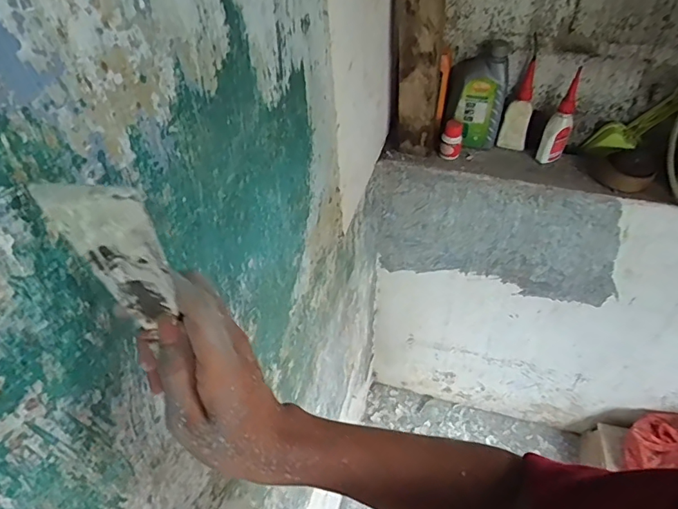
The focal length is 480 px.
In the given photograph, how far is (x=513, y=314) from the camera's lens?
1211mm

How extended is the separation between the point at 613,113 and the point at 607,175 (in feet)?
0.426

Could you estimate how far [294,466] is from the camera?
0.993 ft

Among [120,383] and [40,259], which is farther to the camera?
[120,383]

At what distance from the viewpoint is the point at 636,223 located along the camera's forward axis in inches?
36.08

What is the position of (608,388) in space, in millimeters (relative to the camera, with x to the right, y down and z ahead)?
(728, 360, 1299)

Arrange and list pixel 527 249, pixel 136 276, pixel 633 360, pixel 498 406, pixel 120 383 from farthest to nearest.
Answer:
pixel 498 406 > pixel 633 360 > pixel 527 249 > pixel 120 383 > pixel 136 276

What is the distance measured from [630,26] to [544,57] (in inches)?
5.59

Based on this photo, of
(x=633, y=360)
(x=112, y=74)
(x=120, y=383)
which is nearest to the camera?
(x=112, y=74)

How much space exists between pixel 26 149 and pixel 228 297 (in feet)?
0.832

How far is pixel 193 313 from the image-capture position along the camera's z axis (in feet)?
0.812

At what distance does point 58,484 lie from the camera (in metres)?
0.292

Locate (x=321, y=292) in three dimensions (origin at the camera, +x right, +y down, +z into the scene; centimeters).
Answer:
(-2.8, 6.1, 78.2)

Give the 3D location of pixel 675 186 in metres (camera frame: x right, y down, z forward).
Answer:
(0.597, -0.120, 0.854)

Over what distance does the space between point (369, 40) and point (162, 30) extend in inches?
19.43

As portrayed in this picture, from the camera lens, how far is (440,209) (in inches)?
41.23

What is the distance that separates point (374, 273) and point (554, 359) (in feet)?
1.773

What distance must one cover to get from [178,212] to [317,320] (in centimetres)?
46.8

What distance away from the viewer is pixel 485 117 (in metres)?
0.967

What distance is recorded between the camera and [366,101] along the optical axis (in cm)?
78.9

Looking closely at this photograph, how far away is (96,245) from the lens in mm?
237

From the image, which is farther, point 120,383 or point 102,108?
point 120,383

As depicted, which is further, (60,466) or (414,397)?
(414,397)
